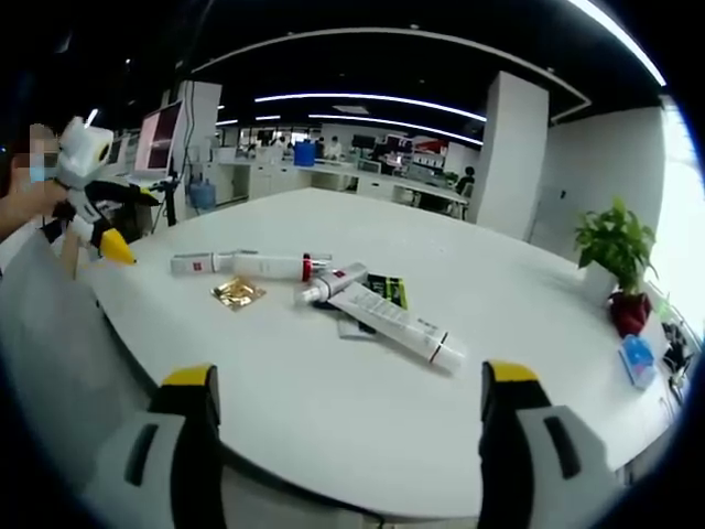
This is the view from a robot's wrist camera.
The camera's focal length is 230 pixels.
How far apart, point to point, are the surface at column 235, row 267 and the surface at column 397, row 427? In m, please. Round it. 0.3 meters
Find the distance between the surface at column 235, row 267 and the camera. In m, please. Round it. 0.3 meters
How far is the surface at column 225, row 201 from where the picture was taken? In m, please. Round it. 3.4 meters
Roughly how far is the surface at column 348, row 109 from the surface at column 225, row 201 in the actual scene? In m, please. Round it. 3.6 meters
Which one is more distant from the lens: the surface at column 264, row 151 or the surface at column 239, row 186? The surface at column 239, row 186
Find how much deeper the surface at column 348, row 109 is than the surface at column 420, row 101 in this image. In m, please. Round it. 1.1 meters
